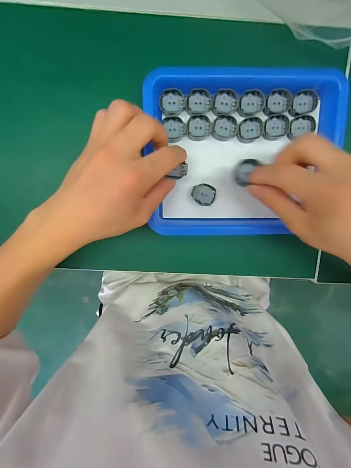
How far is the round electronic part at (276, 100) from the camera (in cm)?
24.8
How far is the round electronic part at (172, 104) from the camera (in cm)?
24.8
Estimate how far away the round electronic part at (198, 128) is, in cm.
25.4
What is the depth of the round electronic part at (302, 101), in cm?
25.0
